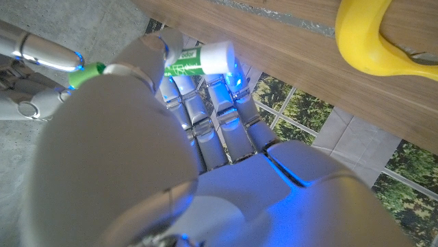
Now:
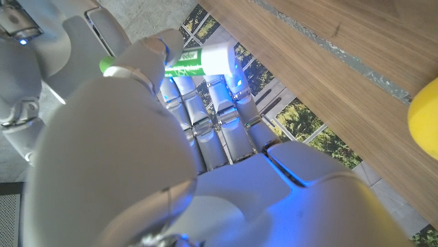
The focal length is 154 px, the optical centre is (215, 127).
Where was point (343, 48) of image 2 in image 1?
[275, 9]
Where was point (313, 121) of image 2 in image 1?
[283, 87]
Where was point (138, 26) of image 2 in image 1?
[98, 57]
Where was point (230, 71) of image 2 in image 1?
moved
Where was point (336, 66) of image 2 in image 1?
[277, 28]
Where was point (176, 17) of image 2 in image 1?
[134, 37]
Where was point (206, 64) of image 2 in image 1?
moved
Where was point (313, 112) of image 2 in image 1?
[281, 80]
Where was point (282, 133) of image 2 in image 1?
[260, 108]
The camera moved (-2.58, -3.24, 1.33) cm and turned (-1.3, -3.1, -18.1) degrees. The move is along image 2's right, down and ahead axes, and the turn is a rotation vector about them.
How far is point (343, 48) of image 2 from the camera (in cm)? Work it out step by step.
In image 1: (275, 9)
Lens distortion: small, but non-square pixels can throw off triangulation
Depth ≈ 21.9 cm
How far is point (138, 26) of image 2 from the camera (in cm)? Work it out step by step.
In image 1: (98, 57)
Lens distortion: small, but non-square pixels can throw off triangulation
Depth ≈ 77.4 cm
